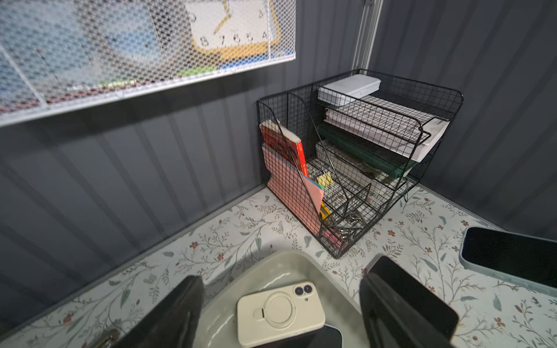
(1) what's the forward distance to the cream phone @ (280, 313) from the fingertips along the gripper's axis
(Unit: millimetres) Roughly is fine. Answer in JSON.
Solution: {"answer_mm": 140}
(2) The cream phone @ (280, 313) is the target. How far do I shift sideways and vertically to align (millimetres)? Roughly is fine. Answer in JSON. Positive means right and down.
Solution: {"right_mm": 5, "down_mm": 271}
